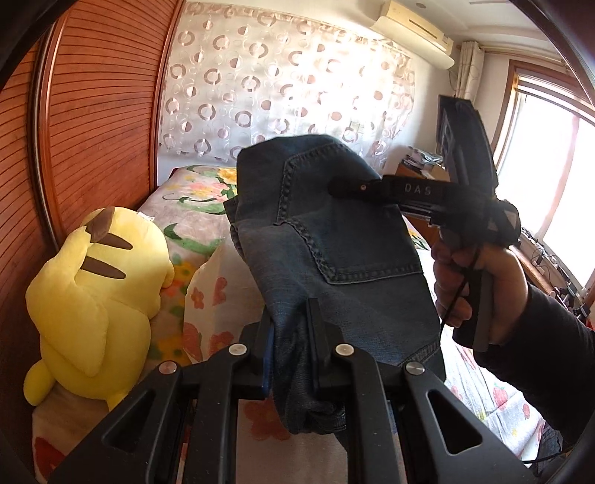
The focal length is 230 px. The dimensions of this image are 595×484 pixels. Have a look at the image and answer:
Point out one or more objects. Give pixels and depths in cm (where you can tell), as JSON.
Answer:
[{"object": "patterned curtain", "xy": [283, 86], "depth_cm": 149.3}, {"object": "yellow plush toy", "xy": [93, 276]}, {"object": "slatted wooden wardrobe", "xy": [93, 123]}, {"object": "window", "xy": [550, 160]}, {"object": "blue denim pants", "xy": [327, 238]}]

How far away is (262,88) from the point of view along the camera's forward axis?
1.48m

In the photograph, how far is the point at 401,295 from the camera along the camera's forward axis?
0.15m

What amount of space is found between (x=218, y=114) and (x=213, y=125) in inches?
3.94

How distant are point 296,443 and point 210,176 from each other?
3.790ft

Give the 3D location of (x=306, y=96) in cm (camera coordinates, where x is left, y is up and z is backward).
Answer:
(-12.3, 125.0, -157.5)

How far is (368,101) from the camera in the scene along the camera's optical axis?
5.272ft

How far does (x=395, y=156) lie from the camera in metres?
1.96

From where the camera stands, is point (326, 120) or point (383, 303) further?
point (326, 120)

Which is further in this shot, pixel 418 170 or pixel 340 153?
pixel 418 170

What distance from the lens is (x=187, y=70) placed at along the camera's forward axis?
1.26 metres

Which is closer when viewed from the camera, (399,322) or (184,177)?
(399,322)

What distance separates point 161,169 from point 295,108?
127.9 cm

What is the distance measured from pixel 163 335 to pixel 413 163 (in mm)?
2267

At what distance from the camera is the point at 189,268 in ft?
1.77

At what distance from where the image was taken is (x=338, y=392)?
0.217 ft

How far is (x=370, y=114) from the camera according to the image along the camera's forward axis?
167.9 centimetres

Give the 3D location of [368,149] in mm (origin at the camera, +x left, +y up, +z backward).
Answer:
(-694, 923, -1872)
